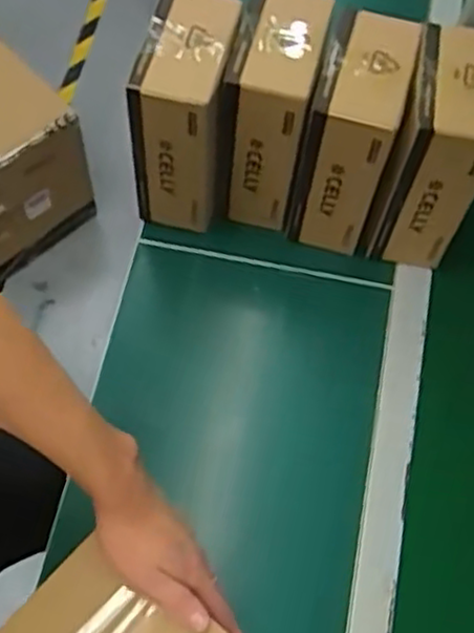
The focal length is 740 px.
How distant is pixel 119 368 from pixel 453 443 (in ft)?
1.445

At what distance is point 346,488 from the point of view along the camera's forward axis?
2.920 ft

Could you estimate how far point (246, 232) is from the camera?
89.2cm

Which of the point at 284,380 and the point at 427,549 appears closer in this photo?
the point at 427,549

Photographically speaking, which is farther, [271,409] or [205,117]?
[271,409]

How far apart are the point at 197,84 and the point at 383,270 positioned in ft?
0.984

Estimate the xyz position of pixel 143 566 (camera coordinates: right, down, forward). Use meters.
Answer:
(-0.070, 0.186, 0.527)

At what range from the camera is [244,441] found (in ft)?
3.008

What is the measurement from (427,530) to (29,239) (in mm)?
1266

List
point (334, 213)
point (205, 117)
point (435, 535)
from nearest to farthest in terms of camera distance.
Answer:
point (435, 535) < point (205, 117) < point (334, 213)

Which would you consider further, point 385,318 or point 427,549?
point 385,318

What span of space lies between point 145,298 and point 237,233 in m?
0.138

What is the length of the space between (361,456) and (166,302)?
0.302 metres

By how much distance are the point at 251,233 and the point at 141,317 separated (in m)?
0.170

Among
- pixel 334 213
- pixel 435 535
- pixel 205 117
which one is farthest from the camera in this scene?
pixel 334 213

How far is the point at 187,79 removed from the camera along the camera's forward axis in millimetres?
748

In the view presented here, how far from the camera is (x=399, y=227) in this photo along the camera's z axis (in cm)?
84.0

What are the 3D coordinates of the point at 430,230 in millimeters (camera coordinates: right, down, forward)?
(210, -90, 833)

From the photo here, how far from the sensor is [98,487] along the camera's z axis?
525mm

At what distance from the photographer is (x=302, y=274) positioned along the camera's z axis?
88.5 cm

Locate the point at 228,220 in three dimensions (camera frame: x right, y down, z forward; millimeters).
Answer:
(-12, -109, 892)

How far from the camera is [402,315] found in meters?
0.862

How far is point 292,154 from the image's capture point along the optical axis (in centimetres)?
78.8
